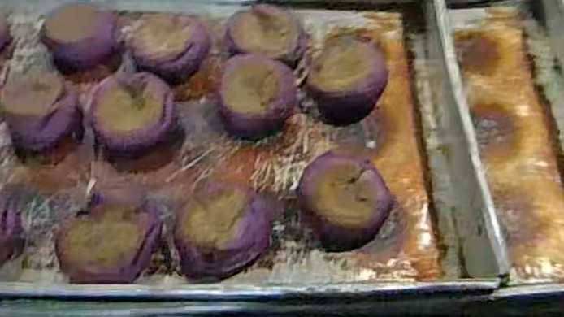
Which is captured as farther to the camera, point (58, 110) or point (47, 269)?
point (58, 110)

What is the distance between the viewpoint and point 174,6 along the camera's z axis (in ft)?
2.334

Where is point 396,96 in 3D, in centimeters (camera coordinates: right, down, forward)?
(12.2, -6.6, 60.7)

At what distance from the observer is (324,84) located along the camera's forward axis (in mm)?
600

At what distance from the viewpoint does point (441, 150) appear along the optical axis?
569 millimetres

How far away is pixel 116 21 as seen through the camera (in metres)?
0.642

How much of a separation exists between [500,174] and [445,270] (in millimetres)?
122

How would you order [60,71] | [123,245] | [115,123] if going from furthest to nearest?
1. [60,71]
2. [115,123]
3. [123,245]

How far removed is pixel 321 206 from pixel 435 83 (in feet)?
0.712

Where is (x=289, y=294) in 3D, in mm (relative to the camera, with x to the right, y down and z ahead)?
(6, 102, 424)

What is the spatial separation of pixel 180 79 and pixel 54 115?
13.3 centimetres

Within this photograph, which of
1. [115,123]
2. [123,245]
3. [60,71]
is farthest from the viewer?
[60,71]

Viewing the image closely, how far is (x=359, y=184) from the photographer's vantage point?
1.658 feet

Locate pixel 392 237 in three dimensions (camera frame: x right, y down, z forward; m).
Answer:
(0.100, 0.071, 0.512)

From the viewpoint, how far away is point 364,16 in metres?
0.682

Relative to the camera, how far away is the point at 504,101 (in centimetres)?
59.1

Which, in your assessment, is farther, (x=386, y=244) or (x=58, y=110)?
(x=58, y=110)

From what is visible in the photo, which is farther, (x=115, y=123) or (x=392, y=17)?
(x=392, y=17)

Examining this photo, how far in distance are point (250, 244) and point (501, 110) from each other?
29.9 cm

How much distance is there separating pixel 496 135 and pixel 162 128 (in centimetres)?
33.4

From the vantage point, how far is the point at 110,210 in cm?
49.3

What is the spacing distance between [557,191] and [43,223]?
0.473 meters

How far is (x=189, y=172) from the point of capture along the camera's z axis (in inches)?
21.71
